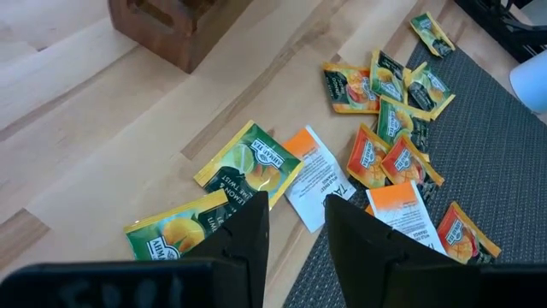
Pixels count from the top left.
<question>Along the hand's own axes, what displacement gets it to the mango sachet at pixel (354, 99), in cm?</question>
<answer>right: 7.8, up: 0.9, forward: 22.0</answer>
